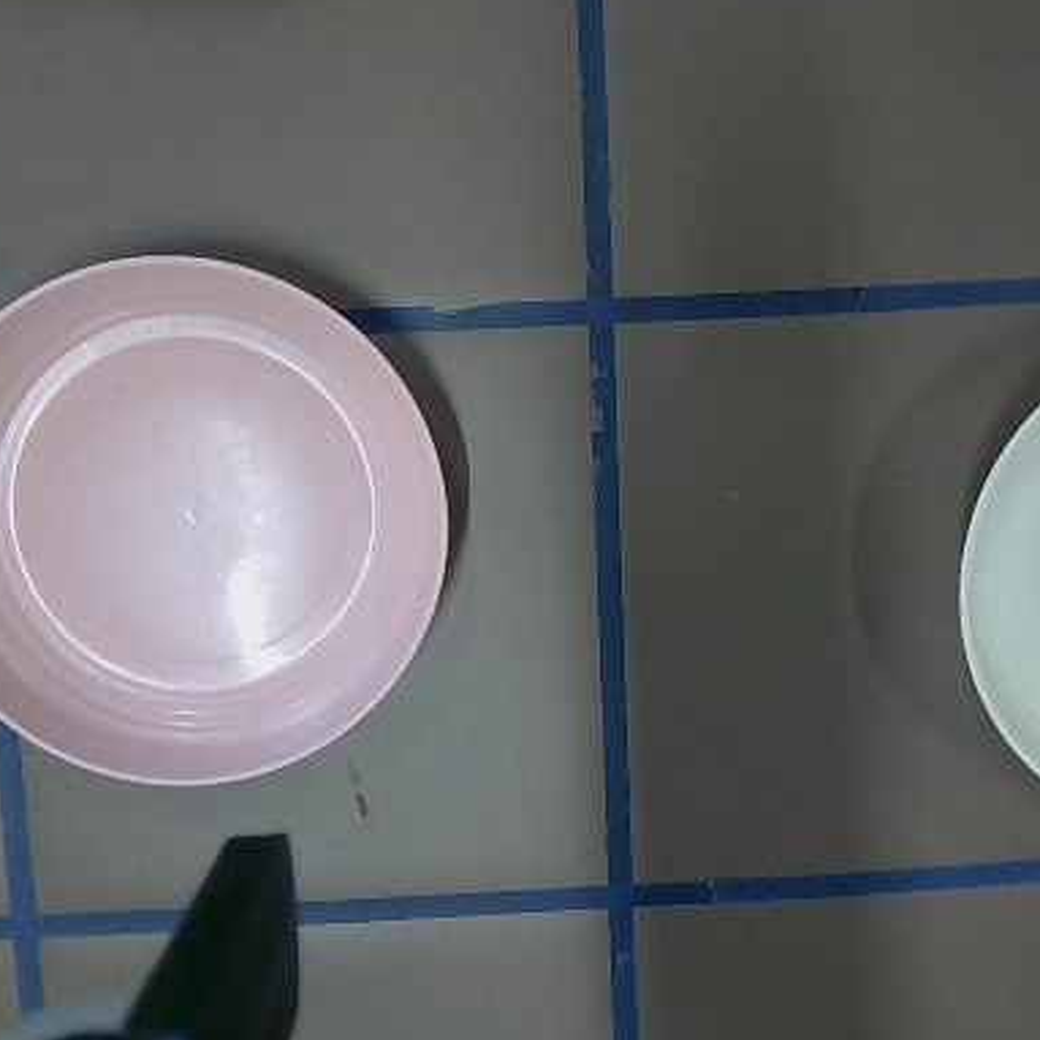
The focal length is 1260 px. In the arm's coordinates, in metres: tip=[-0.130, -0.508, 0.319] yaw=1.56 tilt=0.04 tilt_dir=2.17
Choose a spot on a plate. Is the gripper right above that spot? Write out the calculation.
Plate: at (175, 520)
Going straight down, the gripper lands at: (580, 473)
Offset right in the image ≈ -0.160 m
Offset up in the image ≈ -0.014 m
Image right, in the arm's axes = (cos(yaw), sin(yaw)) = (cos(1.56), sin(1.56)) = (0.011, 1.000)
Image up, in the arm's axes = (-sin(yaw), cos(yaw)) = (-1.000, 0.011)
Move = offset right × image right + offset up × image up = -0.160 × (0.011, 1.000) + (-0.014) × (-1.000, 0.011) = (0.012, -0.160) m
New position = tip + move = (-0.130, -0.508) + (0.012, -0.160) = (-0.118, -0.668) m
Distance to move = √(0.012² + (-0.160)²) = 0.160 m
Lined up (within 0.02 m)? 0.160 ≥ 0.02, so no
